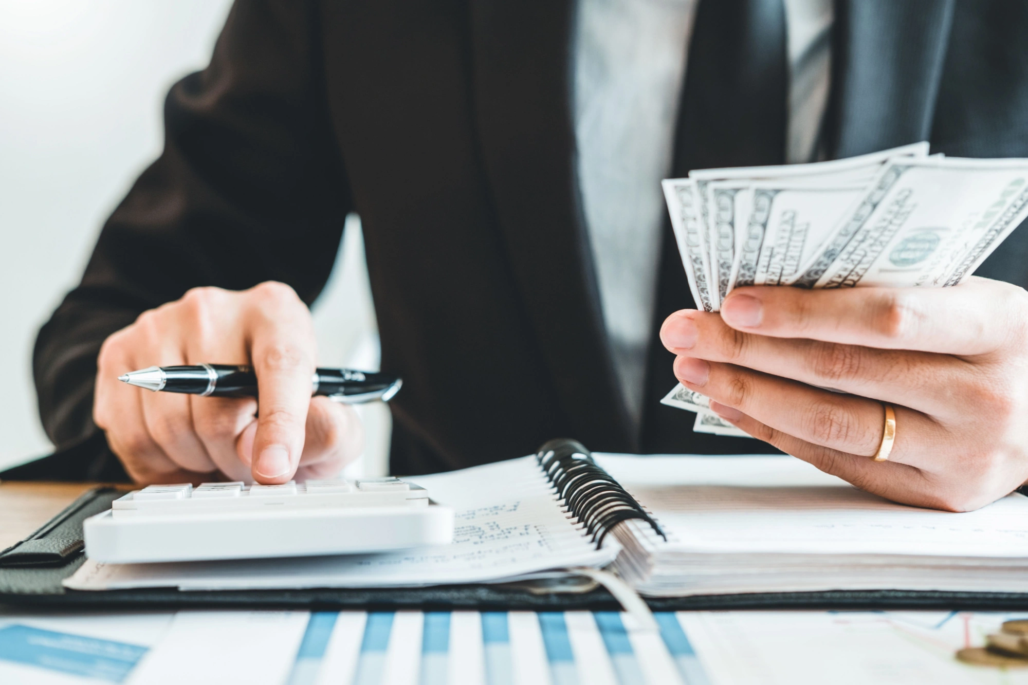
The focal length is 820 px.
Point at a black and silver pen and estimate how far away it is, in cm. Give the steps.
Pixel: (248, 383)
Endpoints: (118, 376), (398, 387)
Span in the image = sqrt((398 - 118)^2 + (387 - 376)^2) = 280 px
Actual span: about 13.9 cm
Distance from the camera = focal length * actual span / span in the image = 820 * 13.9 / 280 = 40.7 cm
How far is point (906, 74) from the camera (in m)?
0.520
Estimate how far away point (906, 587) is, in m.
0.288
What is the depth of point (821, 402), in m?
0.348
